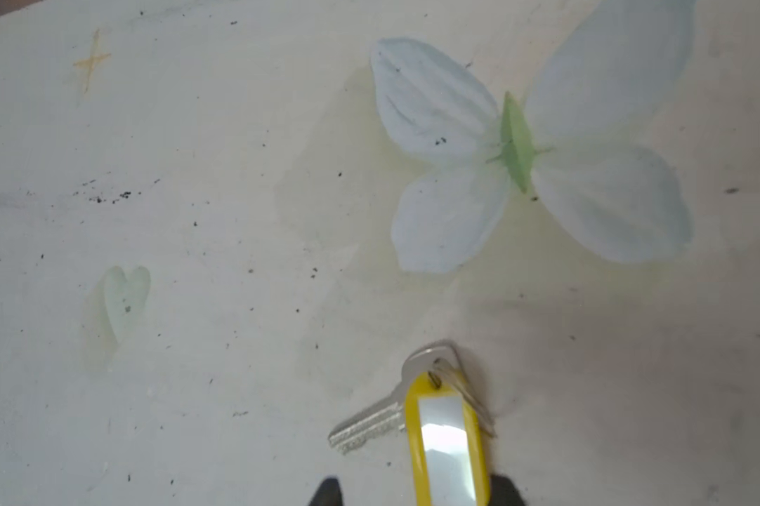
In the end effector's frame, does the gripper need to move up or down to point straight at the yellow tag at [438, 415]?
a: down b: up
a
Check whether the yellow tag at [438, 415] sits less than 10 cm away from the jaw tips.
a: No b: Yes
b
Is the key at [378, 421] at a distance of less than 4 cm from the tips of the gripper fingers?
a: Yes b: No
b
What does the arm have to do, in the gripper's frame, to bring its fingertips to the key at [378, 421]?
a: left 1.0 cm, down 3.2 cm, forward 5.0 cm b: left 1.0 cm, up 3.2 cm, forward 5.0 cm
a
